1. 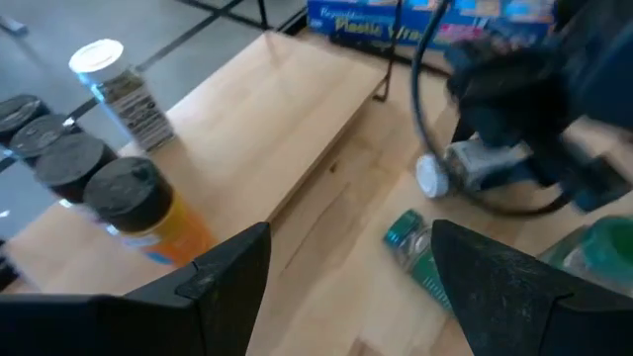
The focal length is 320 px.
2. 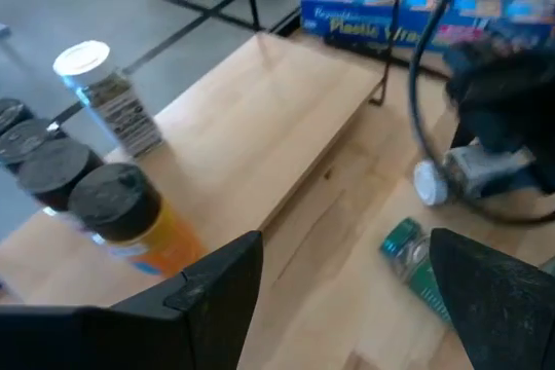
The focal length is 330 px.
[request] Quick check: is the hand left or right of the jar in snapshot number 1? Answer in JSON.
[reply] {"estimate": "right"}
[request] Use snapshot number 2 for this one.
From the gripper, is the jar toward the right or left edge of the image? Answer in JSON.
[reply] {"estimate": "left"}
